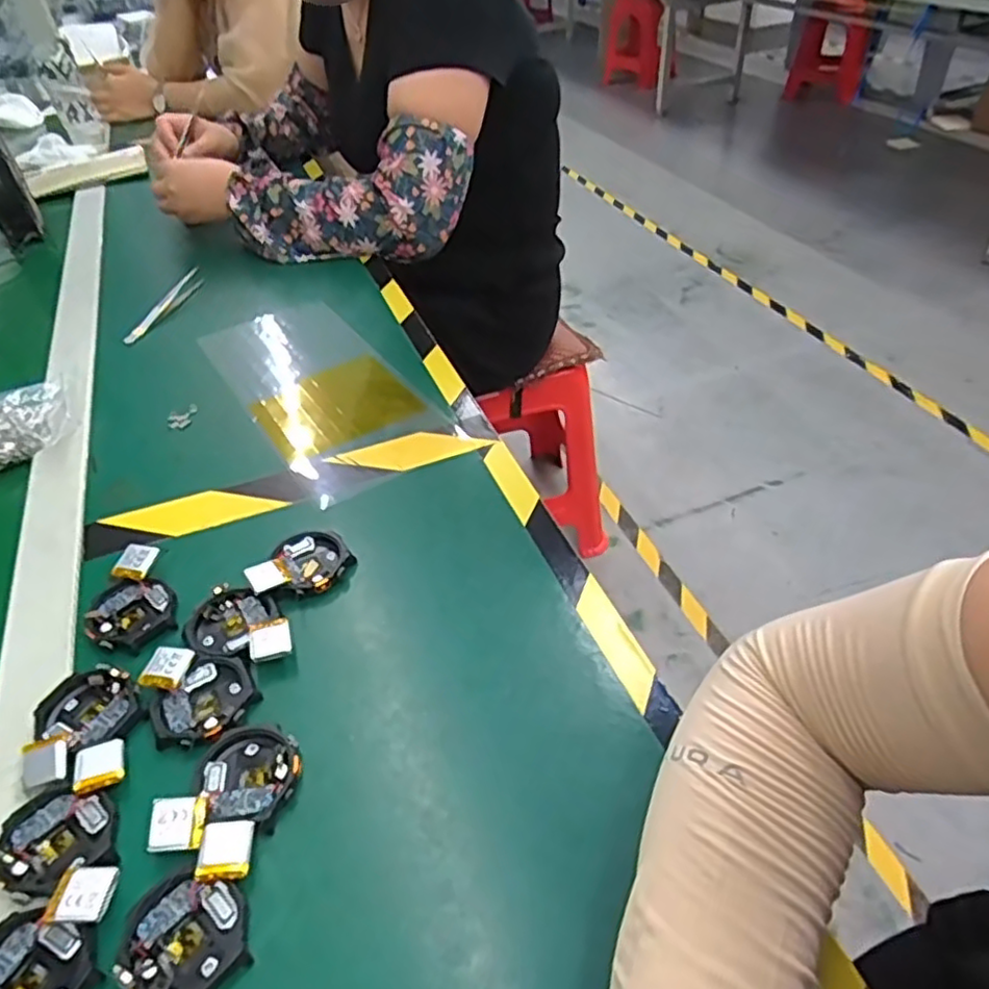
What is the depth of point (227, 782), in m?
0.317
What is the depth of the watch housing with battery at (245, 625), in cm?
39.6
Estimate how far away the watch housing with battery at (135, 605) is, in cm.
41.5
